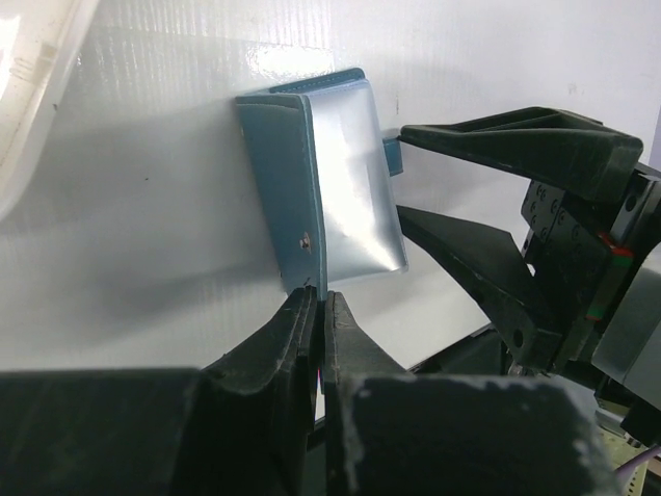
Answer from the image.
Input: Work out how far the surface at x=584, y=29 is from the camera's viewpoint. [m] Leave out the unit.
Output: 0.361
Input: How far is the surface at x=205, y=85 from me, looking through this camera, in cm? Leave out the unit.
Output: 17.1
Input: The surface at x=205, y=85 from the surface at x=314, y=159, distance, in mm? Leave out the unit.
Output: 70
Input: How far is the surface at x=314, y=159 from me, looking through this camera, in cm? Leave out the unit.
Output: 13.7
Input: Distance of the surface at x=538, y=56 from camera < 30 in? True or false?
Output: True
